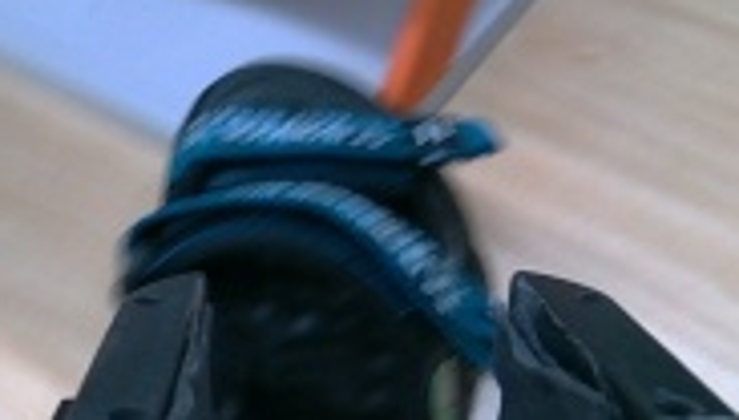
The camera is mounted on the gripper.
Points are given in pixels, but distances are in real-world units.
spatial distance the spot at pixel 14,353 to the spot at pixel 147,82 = 0.102 m
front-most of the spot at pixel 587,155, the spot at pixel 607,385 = the spot at pixel 607,385
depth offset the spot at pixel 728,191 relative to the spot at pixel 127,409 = 0.196 m
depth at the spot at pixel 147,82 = 0.294 m
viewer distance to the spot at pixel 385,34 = 0.302 m
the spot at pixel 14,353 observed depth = 0.241 m
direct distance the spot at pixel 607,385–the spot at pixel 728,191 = 0.208 m
